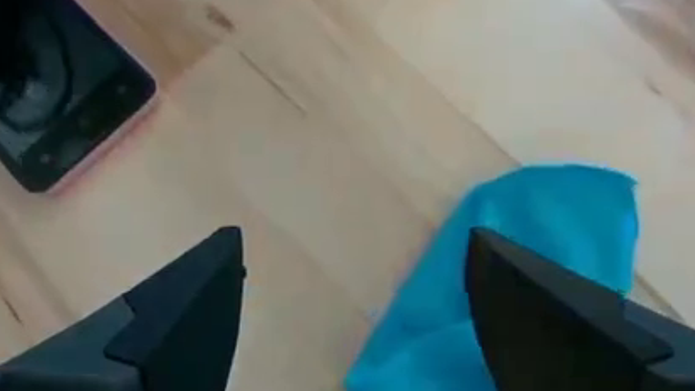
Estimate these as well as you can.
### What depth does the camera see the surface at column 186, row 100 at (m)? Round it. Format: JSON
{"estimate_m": 0.25}

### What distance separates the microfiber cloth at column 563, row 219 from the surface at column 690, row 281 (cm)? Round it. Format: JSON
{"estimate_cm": 6}

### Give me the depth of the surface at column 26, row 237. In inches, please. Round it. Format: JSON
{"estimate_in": 9}

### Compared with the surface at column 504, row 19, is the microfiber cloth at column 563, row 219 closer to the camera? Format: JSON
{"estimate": true}

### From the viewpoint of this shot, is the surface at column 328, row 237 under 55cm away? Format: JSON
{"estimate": true}

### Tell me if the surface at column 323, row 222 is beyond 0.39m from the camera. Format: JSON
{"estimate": false}

